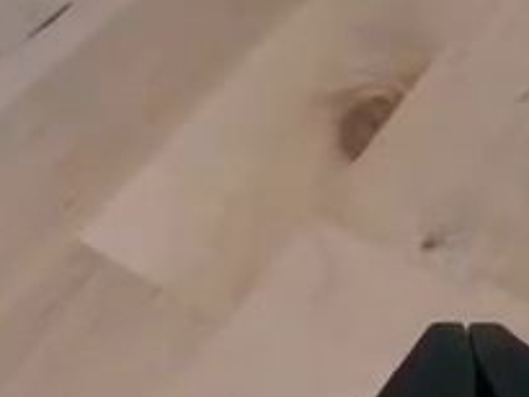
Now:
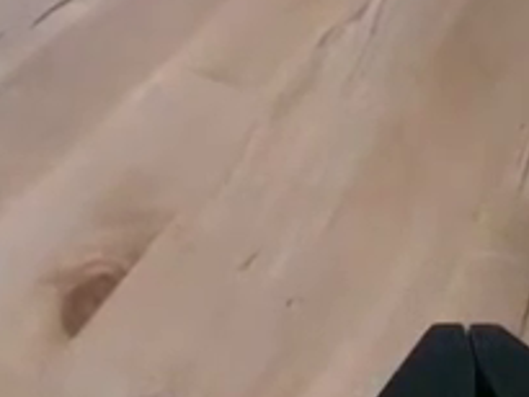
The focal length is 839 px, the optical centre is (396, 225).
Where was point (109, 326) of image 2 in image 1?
[388, 151]
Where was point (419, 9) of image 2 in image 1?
out of view
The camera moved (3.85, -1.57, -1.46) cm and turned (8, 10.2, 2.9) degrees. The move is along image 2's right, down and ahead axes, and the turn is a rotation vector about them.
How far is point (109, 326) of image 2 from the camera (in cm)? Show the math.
Match in image 1: (388, 151)
Lens distortion: small
Corrected for the turn = (388, 151) rotated by (-8, -10.2, -2.9) degrees = (236, 273)
Parallax in x = 236 − 109 = 127 px
Pixels from centre = 236 − 396 = -160 px
Depth = (focal length × move right − pixels from centre × move ahead) / parallax = (839 × 3.85 − (-160) × (-1.46)) / 127 = (3230.15 − 233.6) / 127 = 2996.55 / 127 = 23.6 cm
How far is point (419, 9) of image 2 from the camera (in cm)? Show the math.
Match in image 1: out of view, so can't triangulate
Depth ≈ 38.2 cm
